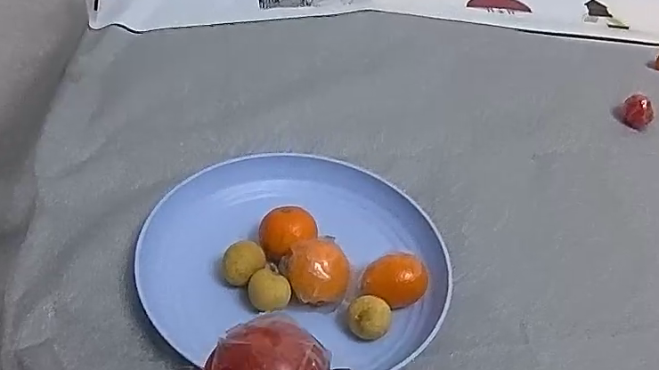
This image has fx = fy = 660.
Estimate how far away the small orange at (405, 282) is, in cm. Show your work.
True size ~ 3.9 cm
Endpoints: (369, 265), (425, 292)
Apparent size = sqrt((425 - 369)**2 + (292 - 265)**2) = 62 px
Distance from the camera = focal length * true size / apparent size = 660 * 3.9 / 62 = 41.5 cm
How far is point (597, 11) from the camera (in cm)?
70.9
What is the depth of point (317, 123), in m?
0.549
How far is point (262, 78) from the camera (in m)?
0.592
